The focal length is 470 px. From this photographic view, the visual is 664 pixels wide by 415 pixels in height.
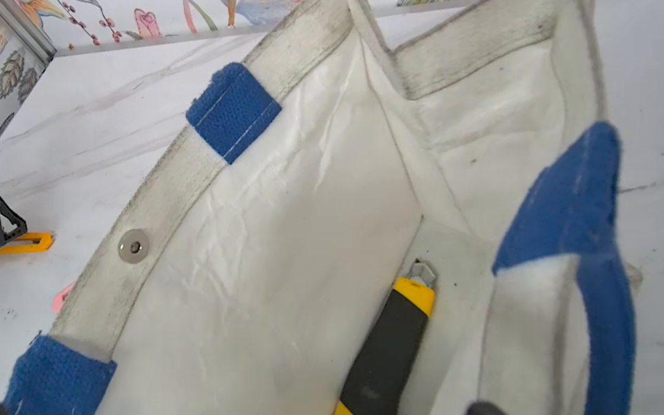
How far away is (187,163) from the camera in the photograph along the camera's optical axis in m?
0.22

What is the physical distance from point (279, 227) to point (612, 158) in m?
0.16

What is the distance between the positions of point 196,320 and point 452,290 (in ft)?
0.69

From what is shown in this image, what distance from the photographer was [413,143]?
11.72 inches

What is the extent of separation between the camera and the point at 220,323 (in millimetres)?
250

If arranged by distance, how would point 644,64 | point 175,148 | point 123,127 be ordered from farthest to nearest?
point 123,127 → point 644,64 → point 175,148

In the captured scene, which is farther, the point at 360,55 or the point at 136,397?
the point at 360,55

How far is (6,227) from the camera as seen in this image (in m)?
0.53

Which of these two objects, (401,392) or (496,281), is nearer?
(496,281)

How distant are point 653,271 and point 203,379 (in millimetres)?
305

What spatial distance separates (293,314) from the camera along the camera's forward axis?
0.31m

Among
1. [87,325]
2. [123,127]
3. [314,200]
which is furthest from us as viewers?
[123,127]

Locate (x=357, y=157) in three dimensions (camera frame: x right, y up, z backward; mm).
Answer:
(12, 30, -294)

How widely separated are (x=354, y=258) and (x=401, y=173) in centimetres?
6.5

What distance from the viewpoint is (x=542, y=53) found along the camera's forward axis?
0.21 m

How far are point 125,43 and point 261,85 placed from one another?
26.15 inches

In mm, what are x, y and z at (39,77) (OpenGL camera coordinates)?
(-580, 240, -809)

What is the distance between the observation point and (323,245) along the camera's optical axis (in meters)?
0.31

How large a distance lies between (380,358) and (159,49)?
21.59 inches

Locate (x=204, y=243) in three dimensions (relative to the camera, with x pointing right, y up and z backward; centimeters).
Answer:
(-6.9, -1.7, -24.1)

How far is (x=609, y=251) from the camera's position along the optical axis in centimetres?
13.2

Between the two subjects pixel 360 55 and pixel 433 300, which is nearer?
pixel 360 55

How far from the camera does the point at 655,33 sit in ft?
1.50
